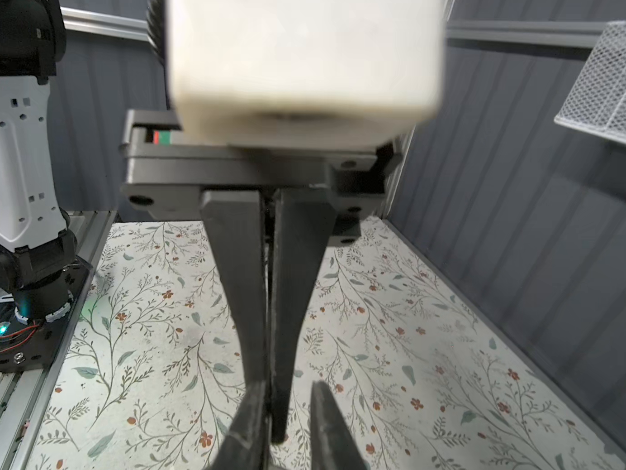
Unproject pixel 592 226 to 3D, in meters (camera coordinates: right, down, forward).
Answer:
(0.421, -0.013, 0.496)

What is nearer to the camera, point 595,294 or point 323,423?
point 323,423

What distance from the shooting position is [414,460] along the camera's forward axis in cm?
38.9

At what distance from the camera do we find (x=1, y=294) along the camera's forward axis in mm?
450

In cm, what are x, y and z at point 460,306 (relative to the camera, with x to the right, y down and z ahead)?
(29.6, 13.6, 65.0)

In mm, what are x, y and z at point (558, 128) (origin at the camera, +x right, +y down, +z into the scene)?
(401, -164, 528)

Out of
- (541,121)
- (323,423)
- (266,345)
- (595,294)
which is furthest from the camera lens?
(541,121)

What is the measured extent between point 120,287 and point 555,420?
70.7 cm

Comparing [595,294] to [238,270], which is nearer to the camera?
[238,270]

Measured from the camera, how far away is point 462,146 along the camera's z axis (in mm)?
701

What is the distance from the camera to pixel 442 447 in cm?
40.8

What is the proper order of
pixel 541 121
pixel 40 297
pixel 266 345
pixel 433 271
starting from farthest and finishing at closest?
1. pixel 433 271
2. pixel 541 121
3. pixel 40 297
4. pixel 266 345

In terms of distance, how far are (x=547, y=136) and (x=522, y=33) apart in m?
0.176

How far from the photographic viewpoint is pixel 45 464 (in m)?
0.304

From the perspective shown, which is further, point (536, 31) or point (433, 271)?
point (433, 271)

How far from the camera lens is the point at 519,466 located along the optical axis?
410 millimetres

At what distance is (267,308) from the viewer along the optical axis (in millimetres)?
106

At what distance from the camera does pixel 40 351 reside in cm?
38.8

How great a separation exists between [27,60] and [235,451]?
1.244ft

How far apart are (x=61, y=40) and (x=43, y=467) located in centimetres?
40.9

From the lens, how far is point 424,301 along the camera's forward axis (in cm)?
64.3

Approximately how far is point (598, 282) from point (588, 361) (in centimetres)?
11.6

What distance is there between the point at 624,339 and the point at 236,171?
2.022 feet
